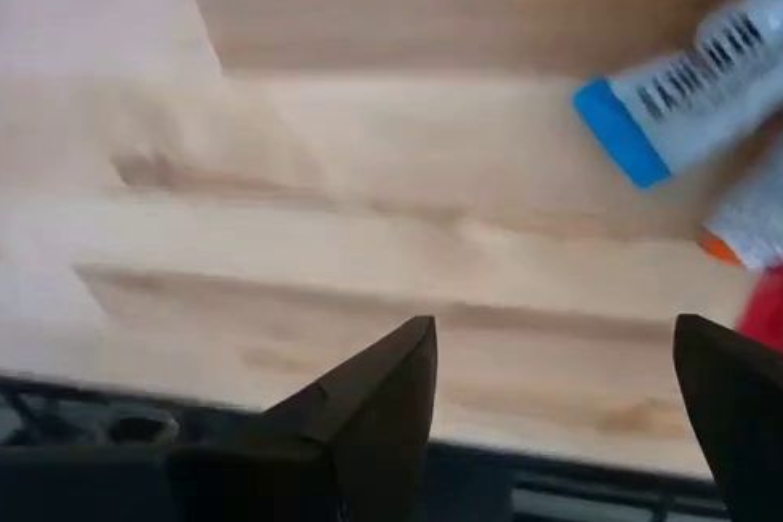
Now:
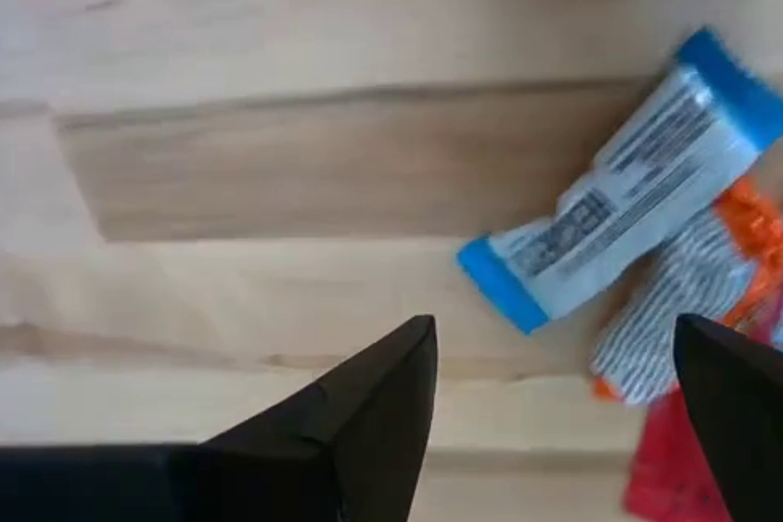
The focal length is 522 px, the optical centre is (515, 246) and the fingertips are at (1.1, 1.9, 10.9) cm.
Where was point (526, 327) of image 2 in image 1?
[642, 181]
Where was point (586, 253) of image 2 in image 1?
[724, 96]
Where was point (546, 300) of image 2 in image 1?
[669, 150]
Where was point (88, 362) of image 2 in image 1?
[214, 199]
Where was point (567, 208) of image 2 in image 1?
[708, 40]
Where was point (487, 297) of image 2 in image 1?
[603, 145]
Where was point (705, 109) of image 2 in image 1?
out of view
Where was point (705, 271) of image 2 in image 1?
out of view
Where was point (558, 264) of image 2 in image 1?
[688, 108]
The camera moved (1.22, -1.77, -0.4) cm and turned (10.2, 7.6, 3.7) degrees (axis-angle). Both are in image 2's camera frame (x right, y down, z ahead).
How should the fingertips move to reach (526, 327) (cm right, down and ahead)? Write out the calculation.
Match in image 1: (642, 181)
Lens distortion: small
With the camera's turn undone = (642, 181) rotated by (-10.2, -7.6, -3.7) degrees = (568, 269)
Shift in y = 269 - 327 = -58 px
Pixels from centre = 269 - 246 = 23 px
Depth = (focal length * move down - pixels from centre * move ahead) / shift = (522 * (-1.77) - 23 * (-0.4)) / (-58) = (-923.94 - (-9.2)) / (-58) = -914.74 / (-58) = 15.8 cm
Right of the camera = (x - centre x) * depth / focal length = (526 - 515) * 15.8 / 522 = 0.3 cm
Down from the camera = (y - centre y) * depth / focal length = (327 - 246) * 15.8 / 522 = 2.5 cm
Offset = (right, down, depth) - fingertips = (0.3, 2.5, 15.8) - (1.1, 1.9, 10.9) = (-0.8, 0.6, 4.9) cm
Between the fingers? no
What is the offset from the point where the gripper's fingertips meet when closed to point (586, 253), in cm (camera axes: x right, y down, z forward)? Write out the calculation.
Match in image 1: (724, 96)
Lens distortion: small
With the camera's turn undone = (724, 96) rotated by (-10.2, -7.6, -3.7) degrees = (635, 187)
Shift in y = 187 - 253 = -66 px
Pixels from centre = 187 - 246 = -59 px
Depth = (focal length * move down - pixels from centre * move ahead) / shift = (522 * (-1.77) - (-59) * (-0.4)) / (-66) = (-923.94 - 23.6) / (-66) = -947.54 / (-66) = 14.4 cm
Right of the camera = (x - centre x) * depth / focal length = (586 - 515) * 14.4 / 522 = 2.0 cm
Down from the camera = (y - centre y) * depth / focal length = (253 - 246) * 14.4 / 522 = 0.2 cm
Offset = (right, down, depth) - fingertips = (2.0, 0.2, 14.4) - (1.1, 1.9, 10.9) = (0.9, -1.7, 3.5) cm
Between the fingers? no
